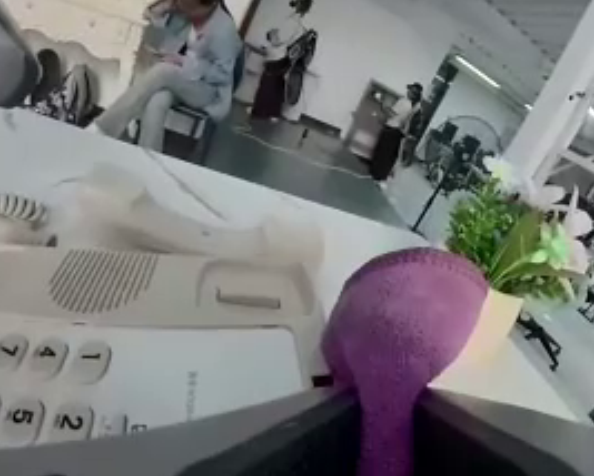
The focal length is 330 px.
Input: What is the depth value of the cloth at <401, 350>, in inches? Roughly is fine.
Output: 4 in
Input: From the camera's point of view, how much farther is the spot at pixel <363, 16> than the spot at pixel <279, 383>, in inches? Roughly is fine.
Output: 154 in
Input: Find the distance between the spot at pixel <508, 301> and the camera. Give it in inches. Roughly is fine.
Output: 10 in
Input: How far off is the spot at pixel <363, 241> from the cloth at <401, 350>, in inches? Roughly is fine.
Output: 14 in
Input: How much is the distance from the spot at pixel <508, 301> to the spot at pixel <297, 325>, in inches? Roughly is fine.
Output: 9 in
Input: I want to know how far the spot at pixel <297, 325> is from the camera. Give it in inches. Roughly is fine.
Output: 6 in
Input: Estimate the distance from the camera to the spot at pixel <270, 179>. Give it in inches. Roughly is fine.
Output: 111 in
